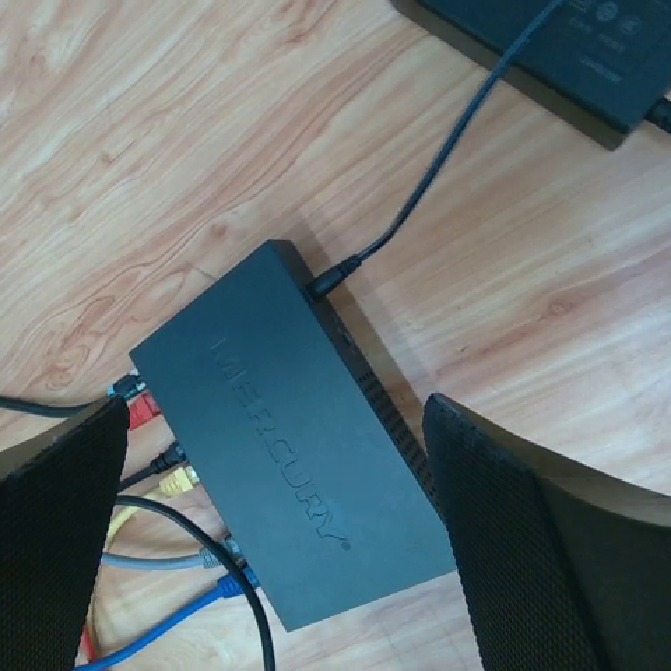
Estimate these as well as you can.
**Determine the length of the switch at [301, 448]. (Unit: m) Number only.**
0.16

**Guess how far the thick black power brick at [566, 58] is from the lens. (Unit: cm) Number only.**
17

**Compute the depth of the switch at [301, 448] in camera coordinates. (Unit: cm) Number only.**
24

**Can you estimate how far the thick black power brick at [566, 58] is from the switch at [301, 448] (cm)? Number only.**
18

